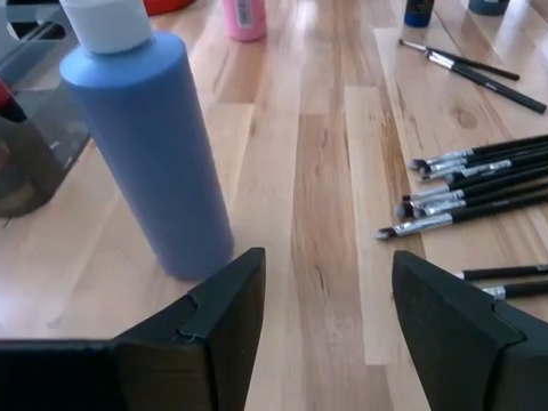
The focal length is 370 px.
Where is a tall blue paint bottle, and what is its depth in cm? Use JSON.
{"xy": [148, 148], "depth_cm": 15.7}
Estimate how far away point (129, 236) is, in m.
0.258
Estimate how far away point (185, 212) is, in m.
0.191
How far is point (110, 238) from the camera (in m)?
0.258
